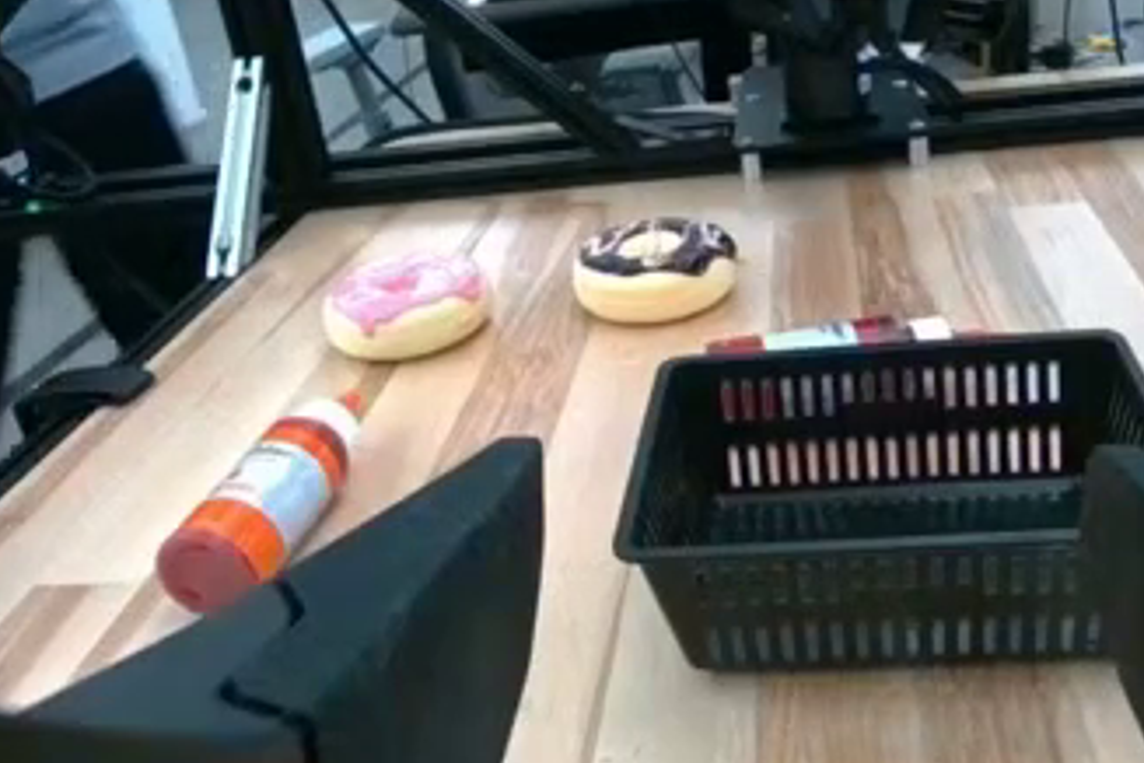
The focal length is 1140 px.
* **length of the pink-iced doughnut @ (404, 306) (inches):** 3
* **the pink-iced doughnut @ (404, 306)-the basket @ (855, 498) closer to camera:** basket
